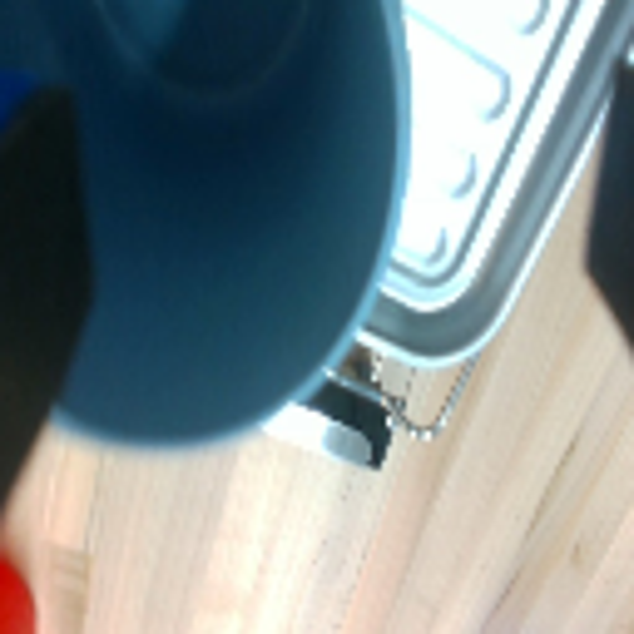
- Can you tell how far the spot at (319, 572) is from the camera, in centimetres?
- 41.7 cm
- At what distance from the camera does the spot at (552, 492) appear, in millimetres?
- 409 mm
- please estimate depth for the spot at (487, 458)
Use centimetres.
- 39.2 cm
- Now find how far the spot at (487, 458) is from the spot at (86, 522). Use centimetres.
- 25.3 cm
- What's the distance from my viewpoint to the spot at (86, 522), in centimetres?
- 38.1 cm
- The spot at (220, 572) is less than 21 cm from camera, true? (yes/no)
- No
